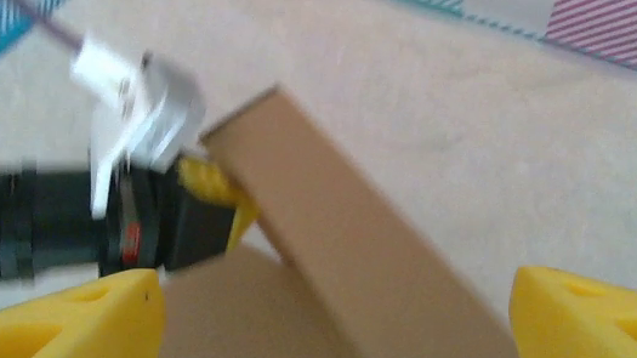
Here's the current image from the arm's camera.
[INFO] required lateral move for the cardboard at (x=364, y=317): right
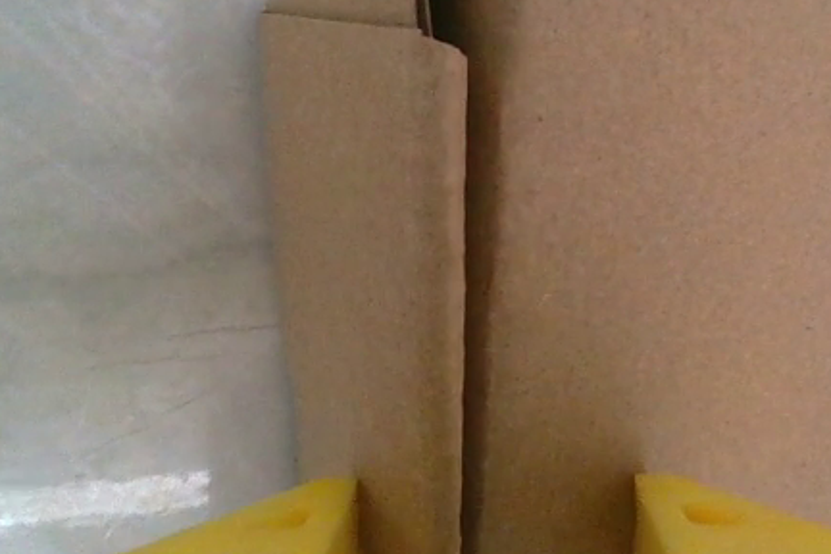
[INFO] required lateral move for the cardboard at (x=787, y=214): right
